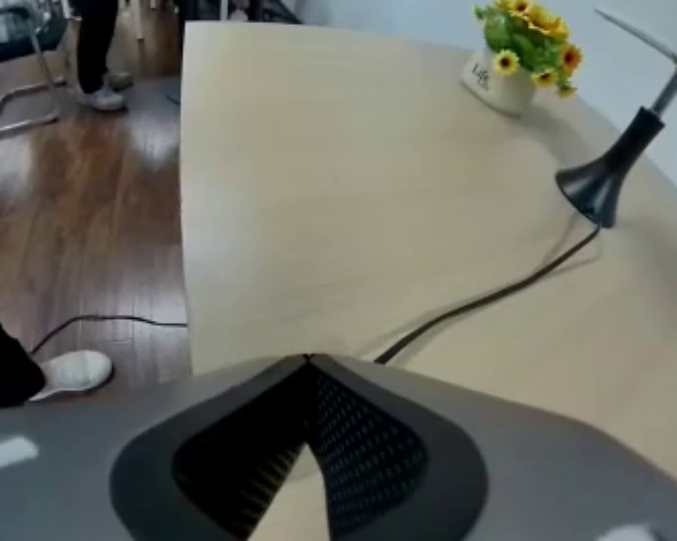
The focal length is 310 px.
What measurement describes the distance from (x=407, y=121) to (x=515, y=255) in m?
0.19

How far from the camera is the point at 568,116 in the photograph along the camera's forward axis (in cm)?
48.4

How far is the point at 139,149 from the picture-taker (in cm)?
109.2

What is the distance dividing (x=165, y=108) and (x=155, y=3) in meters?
2.19

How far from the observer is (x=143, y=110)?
122.0 centimetres

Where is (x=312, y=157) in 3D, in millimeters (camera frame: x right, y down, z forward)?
(-22, -96, 247)

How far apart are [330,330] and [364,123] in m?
0.23

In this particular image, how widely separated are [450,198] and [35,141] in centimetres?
174.6

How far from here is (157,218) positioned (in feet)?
3.17

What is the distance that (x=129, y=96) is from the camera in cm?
125.0

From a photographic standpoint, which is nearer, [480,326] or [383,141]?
[480,326]

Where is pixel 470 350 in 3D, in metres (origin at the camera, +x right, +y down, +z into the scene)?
(0.081, 0.051, 0.184)

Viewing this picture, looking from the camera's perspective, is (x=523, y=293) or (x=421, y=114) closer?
(x=523, y=293)

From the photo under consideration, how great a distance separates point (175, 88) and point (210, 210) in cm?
170.9

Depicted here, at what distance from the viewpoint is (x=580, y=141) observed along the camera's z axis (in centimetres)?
42.7

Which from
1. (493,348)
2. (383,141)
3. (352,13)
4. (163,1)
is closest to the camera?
(493,348)

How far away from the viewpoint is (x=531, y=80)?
1.144ft

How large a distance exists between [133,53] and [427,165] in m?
2.35

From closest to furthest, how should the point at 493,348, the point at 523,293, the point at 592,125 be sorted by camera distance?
the point at 493,348 < the point at 523,293 < the point at 592,125

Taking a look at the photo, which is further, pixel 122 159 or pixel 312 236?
pixel 122 159

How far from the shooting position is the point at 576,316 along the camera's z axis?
0.710 feet

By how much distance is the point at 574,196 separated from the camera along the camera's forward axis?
0.30m

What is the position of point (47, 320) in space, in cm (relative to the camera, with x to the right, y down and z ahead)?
(-84.7, 18.9, 70.0)
